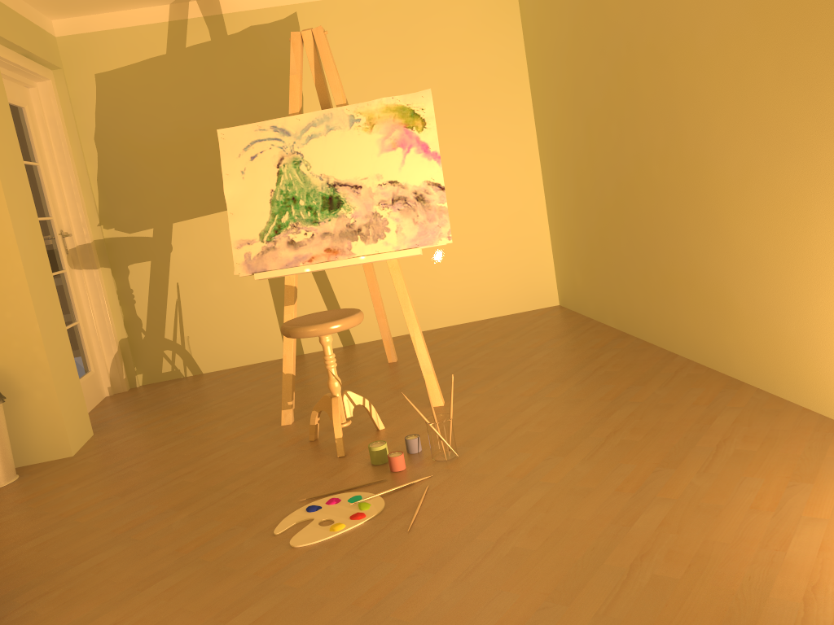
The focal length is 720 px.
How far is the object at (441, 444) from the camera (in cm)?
272.0
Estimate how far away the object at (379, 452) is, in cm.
279.4
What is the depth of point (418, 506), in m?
2.340
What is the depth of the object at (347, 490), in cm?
258.2
